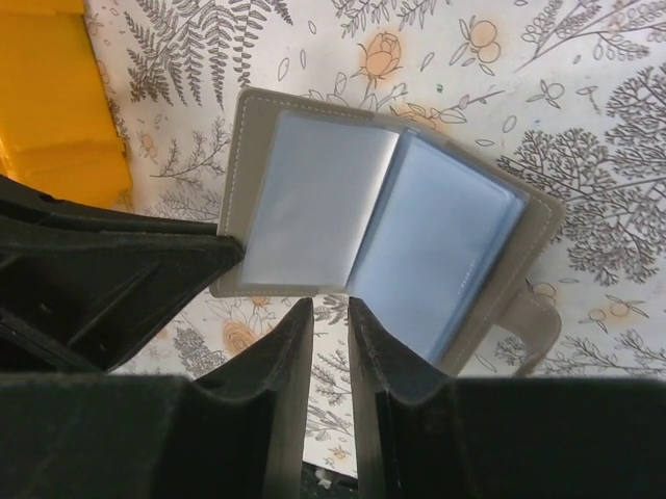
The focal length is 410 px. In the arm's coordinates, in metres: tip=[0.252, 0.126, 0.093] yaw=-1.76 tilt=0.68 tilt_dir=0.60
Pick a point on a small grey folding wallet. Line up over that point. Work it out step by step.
Small grey folding wallet: pixel (352, 202)
Where the gripper would land: (394, 251)
Offset right in the image: about -0.022 m
Offset up in the image: about 0.022 m
Image right, in the arm's axes = (cos(yaw), sin(yaw)) = (cos(-1.76), sin(-1.76)) = (-0.188, -0.982)
Image up, in the arm's axes = (-sin(yaw), cos(yaw)) = (0.982, -0.188)
Move = offset right * image right + offset up * image up = -0.022 * (-0.188, -0.982) + 0.022 * (0.982, -0.188) = (0.026, 0.017) m
New position = tip + move = (0.252, 0.126) + (0.026, 0.017) = (0.278, 0.143) m
Length of the move = sqrt(0.026^2 + 0.017^2) = 0.031 m
Lined up already (within 0.02 m)? 0.031 >= 0.02, so no
